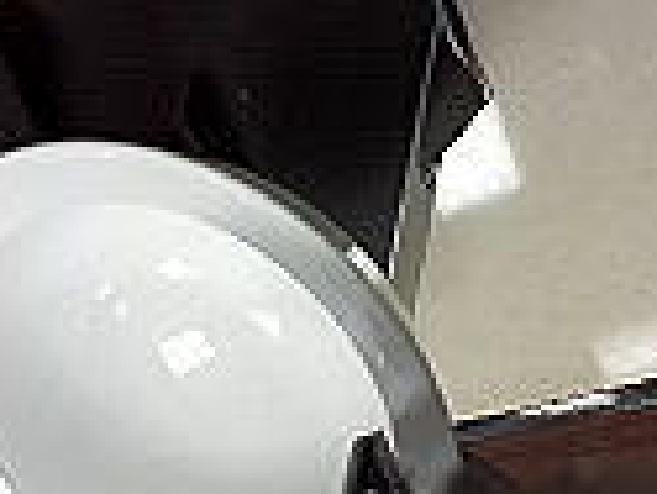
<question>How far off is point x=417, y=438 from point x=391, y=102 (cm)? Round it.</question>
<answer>31 centimeters</answer>
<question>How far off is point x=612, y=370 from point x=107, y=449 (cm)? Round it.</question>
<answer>77 centimeters</answer>
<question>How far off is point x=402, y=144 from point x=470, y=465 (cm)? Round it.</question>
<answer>30 centimeters</answer>
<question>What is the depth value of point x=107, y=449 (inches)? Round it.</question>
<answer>7 inches</answer>
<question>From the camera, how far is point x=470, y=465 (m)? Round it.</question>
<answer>0.13 meters</answer>
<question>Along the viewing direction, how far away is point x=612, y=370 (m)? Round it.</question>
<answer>0.73 meters</answer>
